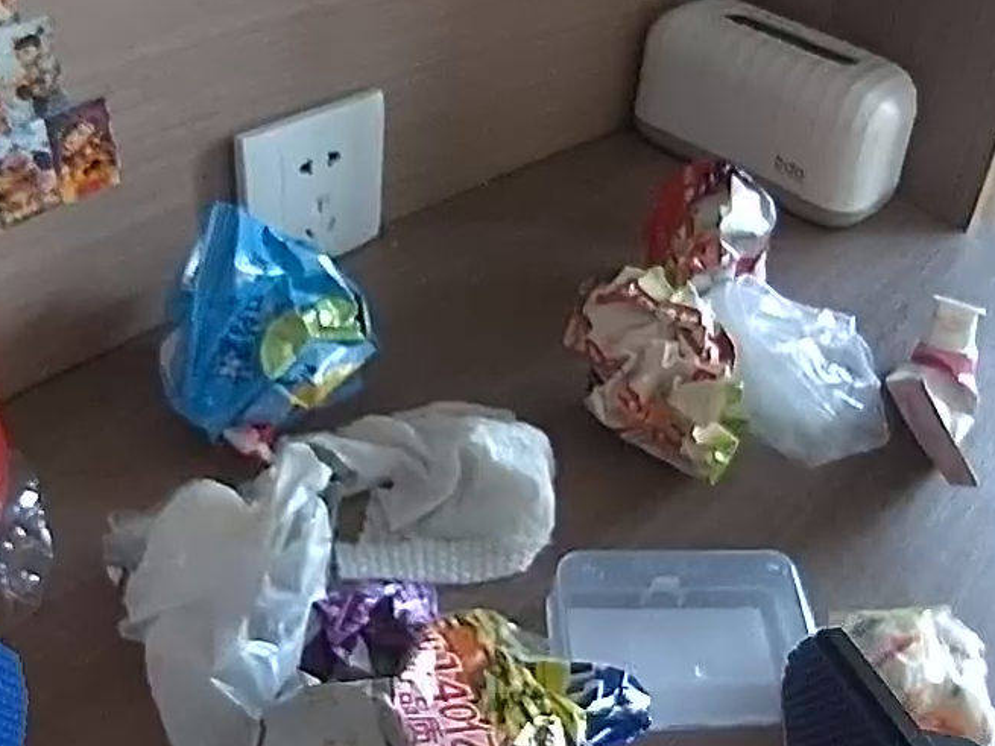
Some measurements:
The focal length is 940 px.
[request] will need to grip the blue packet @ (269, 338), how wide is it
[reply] Approx. 7.9 centimeters.
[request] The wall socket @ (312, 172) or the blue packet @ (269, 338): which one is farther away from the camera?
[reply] The wall socket.
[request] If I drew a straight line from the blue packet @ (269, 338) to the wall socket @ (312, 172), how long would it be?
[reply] Approx. 11.6 centimeters.
